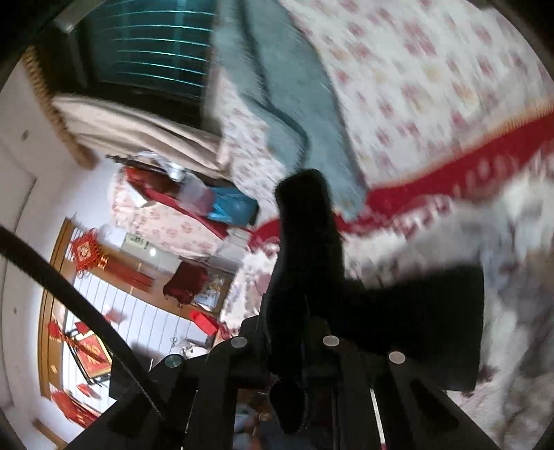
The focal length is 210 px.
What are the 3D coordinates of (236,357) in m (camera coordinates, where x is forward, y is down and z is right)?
(0.073, 0.043, -0.016)

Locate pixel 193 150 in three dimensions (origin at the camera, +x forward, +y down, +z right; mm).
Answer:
(930, -472, -424)

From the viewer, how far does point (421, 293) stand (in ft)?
0.701

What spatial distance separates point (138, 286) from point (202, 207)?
1243 millimetres

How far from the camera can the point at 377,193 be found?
0.413 meters

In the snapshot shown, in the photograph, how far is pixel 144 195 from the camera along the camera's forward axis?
43.57 inches

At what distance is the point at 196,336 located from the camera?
1.759 meters

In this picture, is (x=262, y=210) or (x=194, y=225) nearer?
(x=262, y=210)

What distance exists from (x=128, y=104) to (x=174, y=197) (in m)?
0.743

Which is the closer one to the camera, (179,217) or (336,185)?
(336,185)

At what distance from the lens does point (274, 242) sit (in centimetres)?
70.2

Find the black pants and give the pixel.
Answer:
[305, 249]

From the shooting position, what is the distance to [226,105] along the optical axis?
0.580 m

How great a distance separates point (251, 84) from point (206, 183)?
749 millimetres

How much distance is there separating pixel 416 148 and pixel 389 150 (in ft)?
0.192

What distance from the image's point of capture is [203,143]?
0.942m

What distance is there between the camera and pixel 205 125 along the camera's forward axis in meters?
1.045

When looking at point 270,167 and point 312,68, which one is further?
point 270,167
